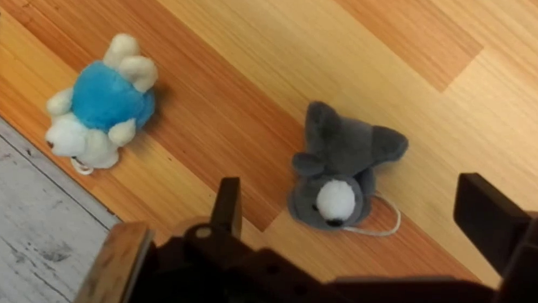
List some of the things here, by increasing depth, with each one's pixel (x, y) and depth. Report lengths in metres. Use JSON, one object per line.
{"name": "gray plush toy", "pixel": [335, 188], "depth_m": 0.186}
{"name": "white blue teddy bear", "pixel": [113, 97], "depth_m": 0.195}

